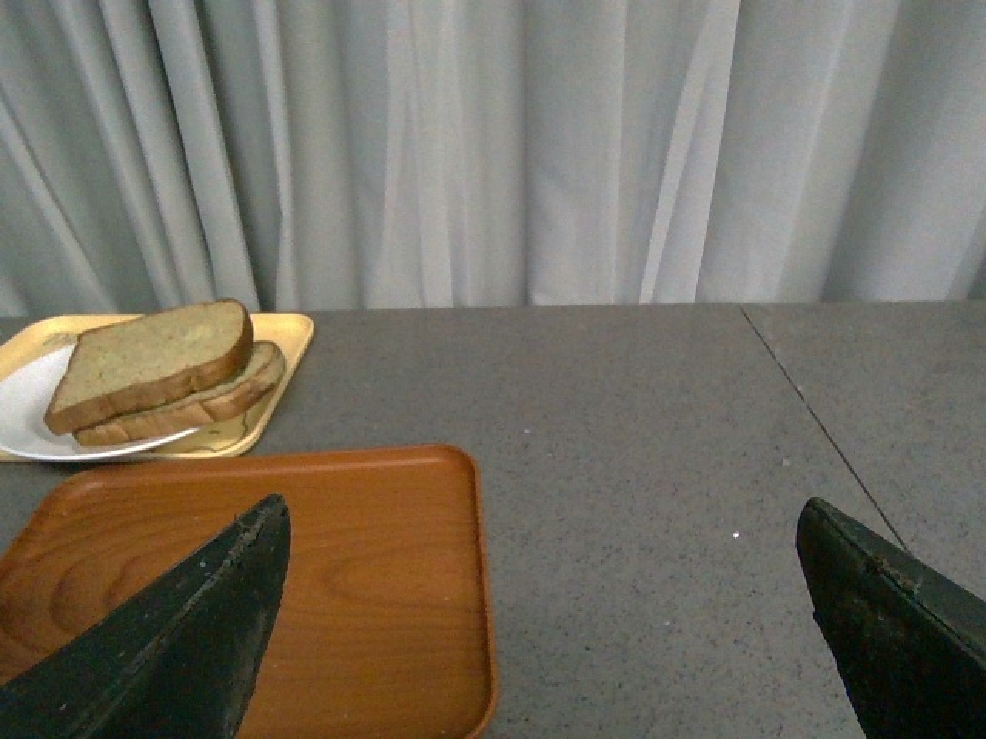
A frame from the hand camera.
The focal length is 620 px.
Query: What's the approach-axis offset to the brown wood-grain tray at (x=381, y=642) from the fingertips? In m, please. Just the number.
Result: 0.146
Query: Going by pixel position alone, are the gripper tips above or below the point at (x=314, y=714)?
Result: above
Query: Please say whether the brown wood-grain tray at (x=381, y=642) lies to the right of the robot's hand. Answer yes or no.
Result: no
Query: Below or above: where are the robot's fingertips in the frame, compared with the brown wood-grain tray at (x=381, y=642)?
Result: above
